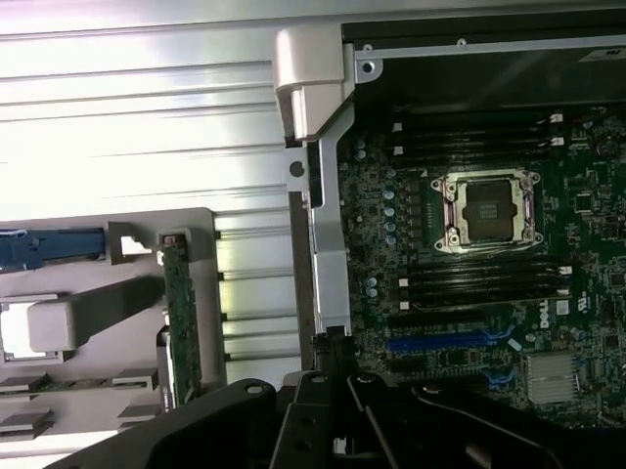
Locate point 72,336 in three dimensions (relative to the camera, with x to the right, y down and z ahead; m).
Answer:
(-0.142, 0.058, 0.226)

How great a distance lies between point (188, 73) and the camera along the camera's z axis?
1.190ft

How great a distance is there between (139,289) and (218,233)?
0.283 ft

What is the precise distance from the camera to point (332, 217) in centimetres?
21.7

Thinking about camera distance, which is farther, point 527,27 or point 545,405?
point 545,405

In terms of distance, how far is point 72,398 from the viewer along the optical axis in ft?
1.194

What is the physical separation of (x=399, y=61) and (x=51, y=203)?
345mm

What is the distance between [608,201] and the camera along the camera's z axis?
355 millimetres

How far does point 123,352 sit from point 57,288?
3.42 inches

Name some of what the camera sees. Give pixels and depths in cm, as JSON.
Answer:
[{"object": "gpu", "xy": [183, 312], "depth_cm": 31.3}, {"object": "holder", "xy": [136, 294], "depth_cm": 32.9}]

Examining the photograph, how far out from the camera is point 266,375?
14.72 inches

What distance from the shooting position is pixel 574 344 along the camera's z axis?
1.177 feet

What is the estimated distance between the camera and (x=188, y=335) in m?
0.317

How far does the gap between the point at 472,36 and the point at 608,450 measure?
0.196 meters

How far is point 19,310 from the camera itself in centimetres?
34.8

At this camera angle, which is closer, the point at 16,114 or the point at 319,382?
the point at 319,382

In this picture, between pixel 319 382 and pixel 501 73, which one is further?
pixel 501 73

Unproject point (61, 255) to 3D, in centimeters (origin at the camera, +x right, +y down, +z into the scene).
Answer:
(-17.7, 1.1, 26.9)
